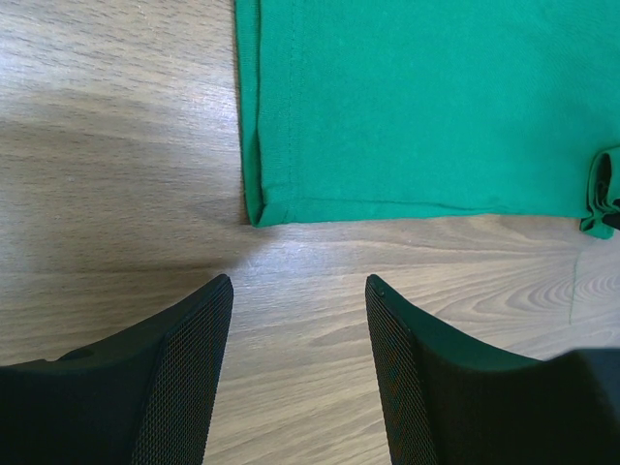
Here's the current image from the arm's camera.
**depth from camera for the cloth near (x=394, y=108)**
19.1cm.

**Is the cloth right of the gripper or left of it?**
Right.

